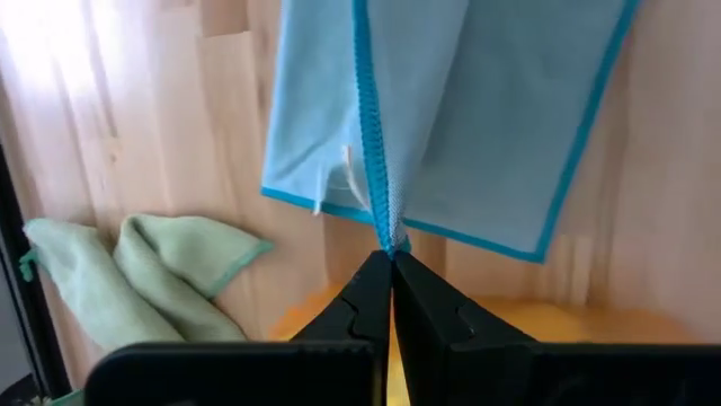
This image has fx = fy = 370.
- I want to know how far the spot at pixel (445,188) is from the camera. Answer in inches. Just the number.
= 9.3
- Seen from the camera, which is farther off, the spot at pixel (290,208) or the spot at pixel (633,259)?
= spot at pixel (290,208)
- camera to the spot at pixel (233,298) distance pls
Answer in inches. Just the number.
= 12.0
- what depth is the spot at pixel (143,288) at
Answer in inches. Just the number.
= 11.7
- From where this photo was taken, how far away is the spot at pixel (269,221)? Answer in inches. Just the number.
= 10.9
